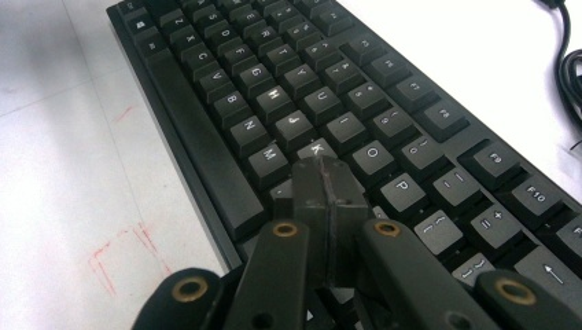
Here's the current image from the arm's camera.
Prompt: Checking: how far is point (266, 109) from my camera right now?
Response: 14.2 cm, roughly.

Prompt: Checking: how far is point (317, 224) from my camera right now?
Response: 7.6 cm, roughly.

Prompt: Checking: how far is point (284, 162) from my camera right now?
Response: 12.9 cm, roughly.

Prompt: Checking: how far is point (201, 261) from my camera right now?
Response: 13.0 cm, roughly.

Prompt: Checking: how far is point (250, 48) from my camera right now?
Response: 17.2 cm, roughly.

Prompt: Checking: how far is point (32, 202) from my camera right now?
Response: 14.7 cm, roughly.

